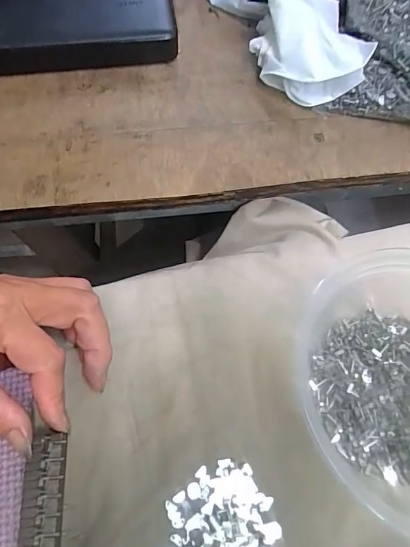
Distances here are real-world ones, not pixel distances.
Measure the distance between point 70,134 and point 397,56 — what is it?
0.22 metres

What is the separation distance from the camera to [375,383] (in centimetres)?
23.8

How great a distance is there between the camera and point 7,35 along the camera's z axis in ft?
0.90

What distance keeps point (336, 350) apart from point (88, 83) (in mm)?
251

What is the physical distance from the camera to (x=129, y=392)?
0.24 m

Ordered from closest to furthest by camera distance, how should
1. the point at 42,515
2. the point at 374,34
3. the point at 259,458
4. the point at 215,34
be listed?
1. the point at 42,515
2. the point at 259,458
3. the point at 374,34
4. the point at 215,34

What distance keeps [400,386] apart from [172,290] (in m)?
0.14

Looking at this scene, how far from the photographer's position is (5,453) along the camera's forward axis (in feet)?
0.73

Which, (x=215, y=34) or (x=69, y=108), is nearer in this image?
(x=69, y=108)

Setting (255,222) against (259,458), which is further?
(255,222)

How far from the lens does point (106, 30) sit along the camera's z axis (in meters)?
0.28

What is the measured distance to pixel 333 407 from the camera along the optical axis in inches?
9.33

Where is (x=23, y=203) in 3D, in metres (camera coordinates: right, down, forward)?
(-0.113, -0.044, 0.249)

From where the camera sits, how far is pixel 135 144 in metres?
0.27

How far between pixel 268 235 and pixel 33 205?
0.17 m

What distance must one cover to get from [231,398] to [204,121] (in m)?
0.18

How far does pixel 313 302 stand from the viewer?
0.860 ft

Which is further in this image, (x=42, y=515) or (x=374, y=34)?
(x=374, y=34)

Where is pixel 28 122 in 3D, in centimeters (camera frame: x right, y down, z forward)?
(-12.3, -10.5, 27.6)

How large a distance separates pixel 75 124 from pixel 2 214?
7.9cm

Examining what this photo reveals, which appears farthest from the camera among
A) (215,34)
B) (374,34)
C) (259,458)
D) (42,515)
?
(215,34)

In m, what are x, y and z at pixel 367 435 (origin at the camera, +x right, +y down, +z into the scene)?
(0.089, 0.088, 0.233)

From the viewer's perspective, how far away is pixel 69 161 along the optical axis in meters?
0.26
